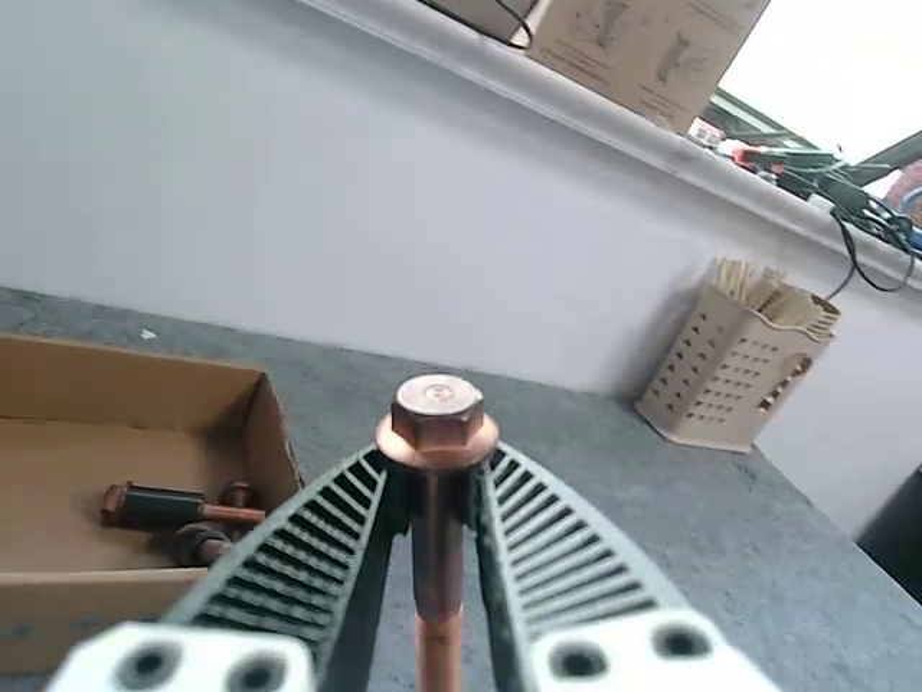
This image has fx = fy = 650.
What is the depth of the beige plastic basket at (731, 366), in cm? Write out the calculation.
Real size ≈ 15.9 cm
Opposite edges: (689, 445), (765, 319)
Size in pixels = √((765 - 689)² + (445 - 319)²) = 147 px
Distance from the camera = focal length · real size / size in pixels = 650 · 15.9 / 147 = 70.3 cm
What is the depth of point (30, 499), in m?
0.30
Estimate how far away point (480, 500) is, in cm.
10.9
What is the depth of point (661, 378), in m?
0.72
